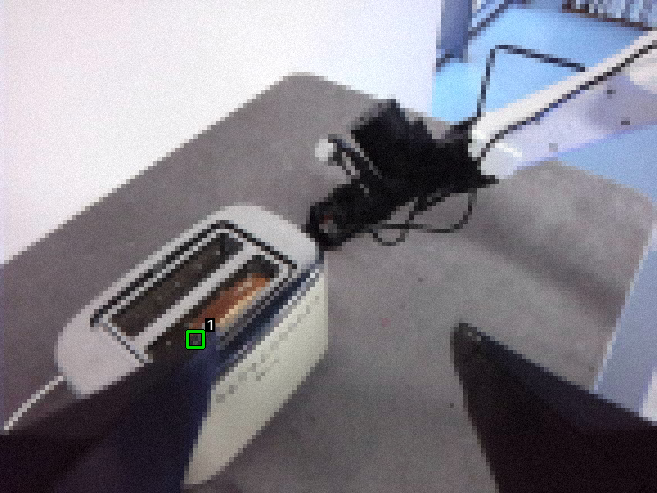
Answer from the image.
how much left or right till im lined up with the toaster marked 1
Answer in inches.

1.4 in to the left

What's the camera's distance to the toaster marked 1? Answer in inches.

approx. 4.7 in

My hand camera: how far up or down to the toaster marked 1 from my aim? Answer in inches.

0.3 in up

